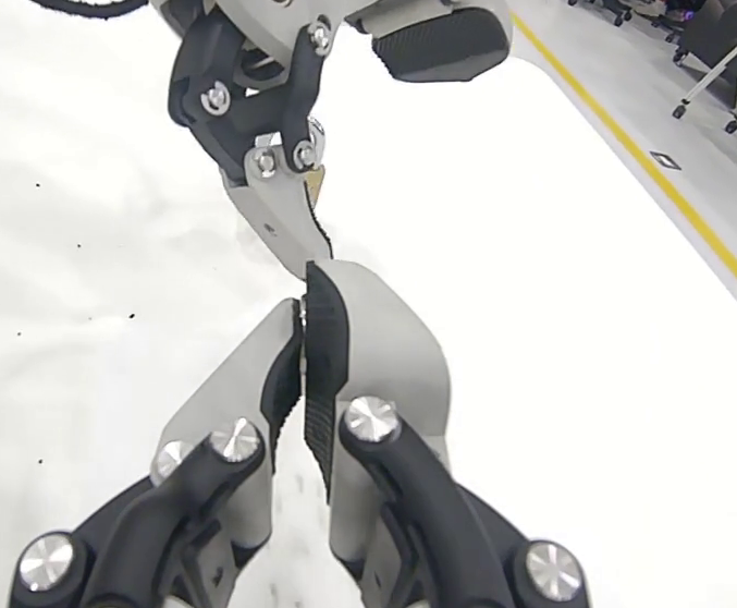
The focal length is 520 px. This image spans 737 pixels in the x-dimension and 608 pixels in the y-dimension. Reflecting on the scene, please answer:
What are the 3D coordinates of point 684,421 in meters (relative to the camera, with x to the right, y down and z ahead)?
(0.167, 0.062, 0.297)

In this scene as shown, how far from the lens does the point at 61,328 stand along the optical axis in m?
0.215

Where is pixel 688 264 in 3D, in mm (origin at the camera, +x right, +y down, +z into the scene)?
(233, -29, 410)

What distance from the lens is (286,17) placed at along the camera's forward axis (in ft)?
0.480

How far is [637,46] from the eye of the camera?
3.697 m

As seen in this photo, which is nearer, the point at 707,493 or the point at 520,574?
the point at 520,574

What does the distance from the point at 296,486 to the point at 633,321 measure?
0.240m

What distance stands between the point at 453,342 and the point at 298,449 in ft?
0.353

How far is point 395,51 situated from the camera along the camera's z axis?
232mm

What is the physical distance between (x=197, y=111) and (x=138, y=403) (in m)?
0.124

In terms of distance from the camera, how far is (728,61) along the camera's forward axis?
9.229 feet

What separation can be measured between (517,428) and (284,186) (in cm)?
16.5

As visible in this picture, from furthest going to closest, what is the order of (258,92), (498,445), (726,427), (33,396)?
1. (726,427)
2. (498,445)
3. (33,396)
4. (258,92)

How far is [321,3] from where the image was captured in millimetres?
155

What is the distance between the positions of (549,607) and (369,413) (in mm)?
37

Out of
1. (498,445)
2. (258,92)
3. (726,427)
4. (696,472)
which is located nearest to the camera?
(258,92)

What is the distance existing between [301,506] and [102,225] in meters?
0.179

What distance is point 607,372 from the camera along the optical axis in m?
0.303

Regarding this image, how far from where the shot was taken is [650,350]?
0.328 meters

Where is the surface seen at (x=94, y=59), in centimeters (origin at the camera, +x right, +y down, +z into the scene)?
(-20.5, -18.9, 36.0)

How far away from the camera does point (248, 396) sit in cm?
9.7

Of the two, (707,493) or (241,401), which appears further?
(707,493)

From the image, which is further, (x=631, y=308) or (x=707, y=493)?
(x=631, y=308)
